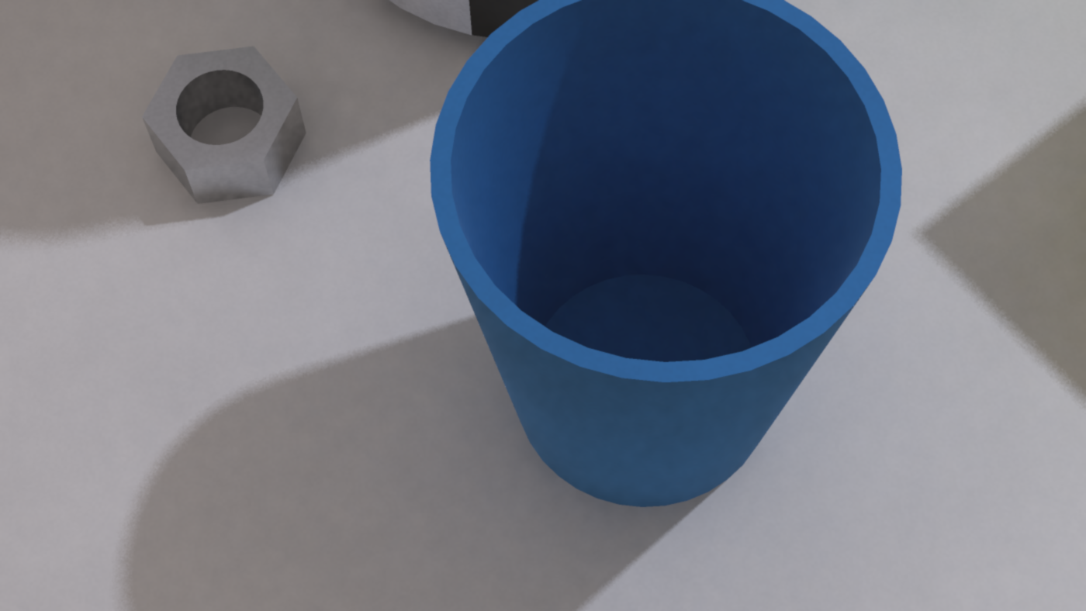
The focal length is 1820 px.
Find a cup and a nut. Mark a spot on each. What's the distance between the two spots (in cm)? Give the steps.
Cup: pixel (661, 226), depth ≈ 32.7 cm
Nut: pixel (213, 91), depth ≈ 35.5 cm
Difference in the image plane ≈ 9.0 cm
Depth difference = 35.5 − 32.7 = 2.8 cm
Distance = √(difference in the image plane² + depth difference²) = √(9.0² + 2.8²) = 9.4 cm
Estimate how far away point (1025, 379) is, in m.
0.335
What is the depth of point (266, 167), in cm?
34.4
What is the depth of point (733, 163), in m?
0.305
